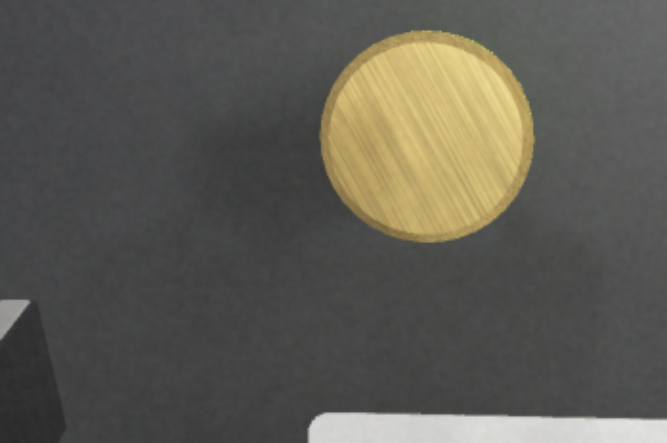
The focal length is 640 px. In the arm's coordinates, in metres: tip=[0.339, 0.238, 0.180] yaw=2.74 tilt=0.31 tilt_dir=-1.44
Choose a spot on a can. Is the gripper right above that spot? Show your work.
Can: pixel (427, 136)
Spot straight below the gripper: (455, 181)
Offset right in the picture: about -0.008 m
Offset up in the picture: about 0.015 m
Picture right, in the arm's axes = (cos(yaw), sin(yaw)) = (cos(2.74), sin(2.74)) = (-0.920, 0.391)
Picture up, in the arm's axes = (-sin(yaw), cos(yaw)) = (-0.391, -0.920)
Move = offset right * picture right + offset up * picture up = -0.008 * (-0.920, 0.391) + 0.015 * (-0.391, -0.920) = (0.001, -0.017) m
Goal = tip + move = (0.339, 0.238) + (0.001, -0.017) = (0.340, 0.221) m
Length of the move = sqrt(0.001^2 + (-0.017)^2) = 0.017 m
Lined up (within 0.02 m)? 0.017 < 0.02, so yes
